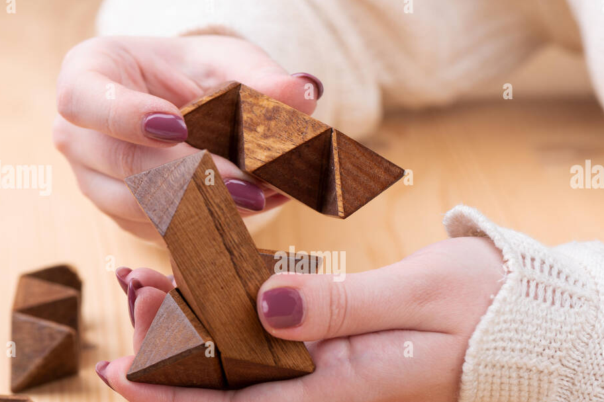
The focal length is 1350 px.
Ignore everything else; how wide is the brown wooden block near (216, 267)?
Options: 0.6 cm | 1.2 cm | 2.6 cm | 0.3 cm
2.6 cm
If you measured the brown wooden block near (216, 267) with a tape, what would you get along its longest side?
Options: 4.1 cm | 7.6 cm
7.6 cm
